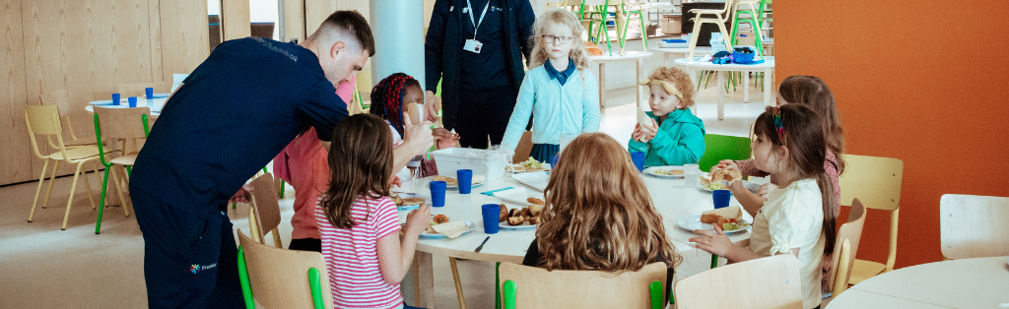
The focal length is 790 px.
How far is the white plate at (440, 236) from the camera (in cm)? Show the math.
Opposite edges: (419, 238), (472, 222)
Physical size ≈ 15.1 cm
Size in the image = √((472 - 419)² + (238 - 222)²) = 55 px
Distance from the camera = focal length × physical size / size in the image = 790 × 15.1 / 55 = 216.9 cm
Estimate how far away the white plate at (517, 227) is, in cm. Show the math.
Opposite edges: (498, 226), (536, 226)
Physical size ≈ 10.8 cm
Size in the image = 536 - 498 = 38 px
Distance from the camera = focal length × physical size / size in the image = 790 × 10.8 / 38 = 224.5 cm
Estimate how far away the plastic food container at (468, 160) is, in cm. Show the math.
Opposite edges: (429, 153), (506, 160)
Physical size ≈ 29.6 cm
Size in the image = √((506 - 429)² + (160 - 153)²) = 77 px
Distance from the camera = focal length × physical size / size in the image = 790 × 29.6 / 77 = 303.7 cm
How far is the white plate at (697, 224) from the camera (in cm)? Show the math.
Opposite edges: (676, 221), (749, 227)
Physical size ≈ 21.0 cm
Size in the image = √((749 - 676)² + (227 - 221)²) = 73 px
Distance from the camera = focal length × physical size / size in the image = 790 × 21.0 / 73 = 227.3 cm
